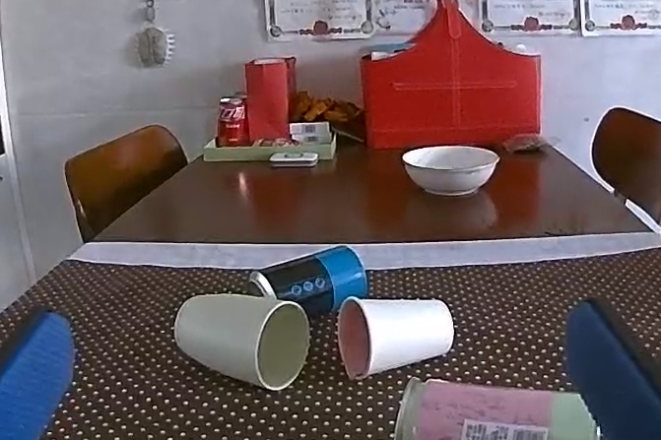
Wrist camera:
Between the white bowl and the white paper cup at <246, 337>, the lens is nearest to the white paper cup.
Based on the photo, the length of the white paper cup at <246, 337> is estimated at 5 in.
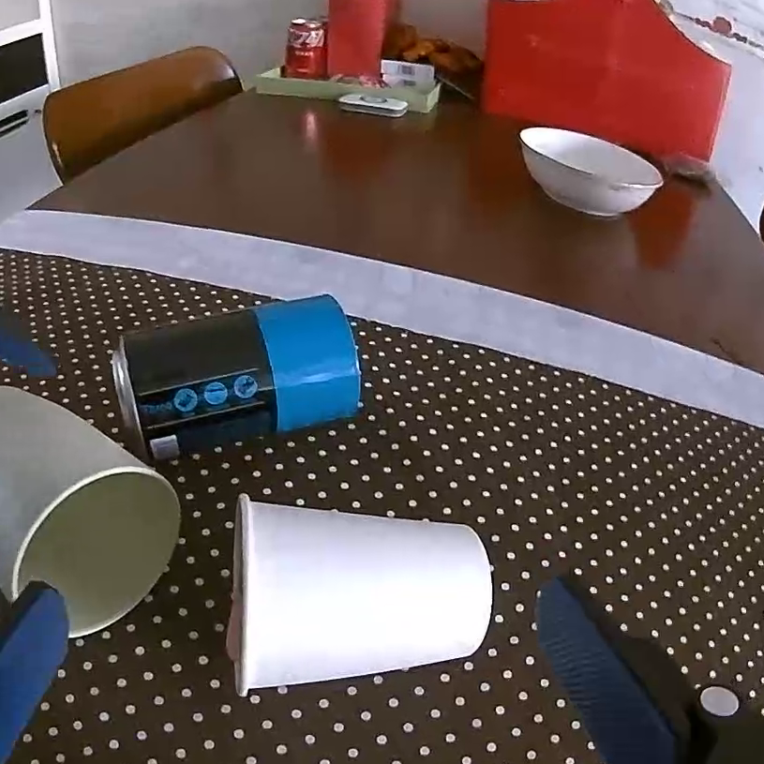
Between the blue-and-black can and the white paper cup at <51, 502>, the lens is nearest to the white paper cup.
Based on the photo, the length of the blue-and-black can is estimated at 5 in.
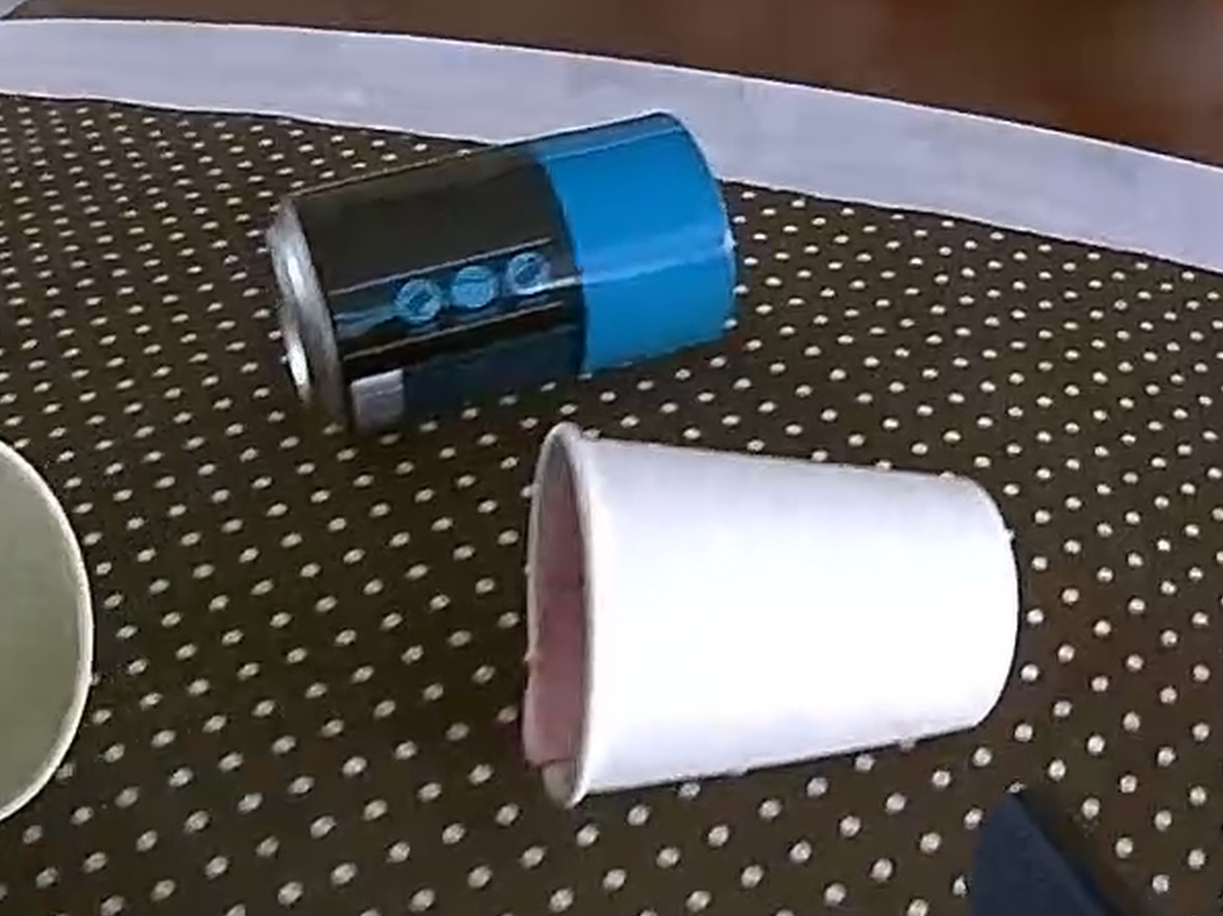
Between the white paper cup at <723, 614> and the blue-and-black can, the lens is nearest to the white paper cup.
